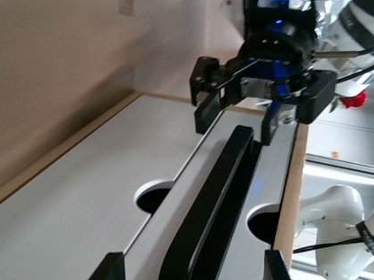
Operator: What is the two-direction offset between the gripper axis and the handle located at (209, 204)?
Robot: 0.6 centimetres right, 1.9 centimetres up
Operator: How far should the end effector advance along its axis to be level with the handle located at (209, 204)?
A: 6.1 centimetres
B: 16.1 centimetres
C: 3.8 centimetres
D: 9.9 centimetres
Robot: C
